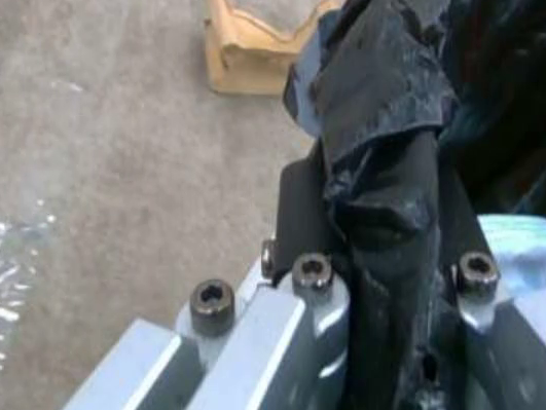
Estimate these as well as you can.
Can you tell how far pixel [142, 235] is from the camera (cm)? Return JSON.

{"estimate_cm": 48}

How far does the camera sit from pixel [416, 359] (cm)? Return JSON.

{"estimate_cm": 9}

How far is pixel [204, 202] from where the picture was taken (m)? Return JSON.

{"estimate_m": 0.51}

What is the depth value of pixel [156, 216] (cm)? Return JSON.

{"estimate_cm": 49}

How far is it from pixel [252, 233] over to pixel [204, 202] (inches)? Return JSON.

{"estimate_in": 2}

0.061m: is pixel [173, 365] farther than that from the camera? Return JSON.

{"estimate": true}

